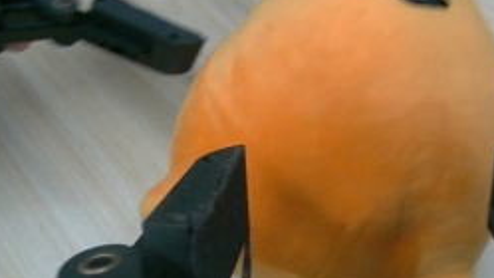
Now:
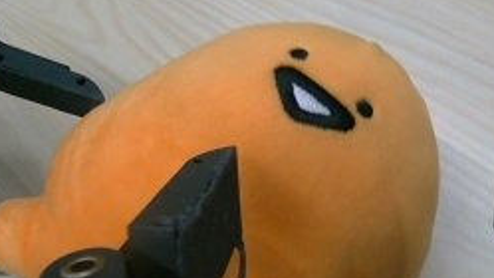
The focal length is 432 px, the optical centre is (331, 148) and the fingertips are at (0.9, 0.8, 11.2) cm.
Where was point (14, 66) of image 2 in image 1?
[122, 18]
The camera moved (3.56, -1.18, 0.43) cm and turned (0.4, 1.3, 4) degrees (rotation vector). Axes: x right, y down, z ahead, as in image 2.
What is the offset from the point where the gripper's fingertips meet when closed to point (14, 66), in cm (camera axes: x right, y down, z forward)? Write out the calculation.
In image 1: (122, 18)
Lens distortion: small
Without the rotation = (122, 18) rotated by (-0.4, -1.3, -4) degrees = (102, 35)
Disparity in x = 102 - 14 = 88 px
Pixels from centre = 102 - 331 = -229 px
Depth = (focal length * move right - pixels from centre * move ahead) / disparity = (432 * 3.56 - (-229) * 0.43) / 88 = (1537.92 - (-98.47)) / 88 = 1636.39 / 88 = 18.6 cm
Right of the camera ~ -13.8 cm
Down from the camera ~ -3.6 cm
Offset = (right, down, depth) - fingertips = (-13.8, -3.6, 18.6) - (0.9, 0.8, 11.2) = (-14.7, -4.4, 7.4) cm
Between the fingers? no
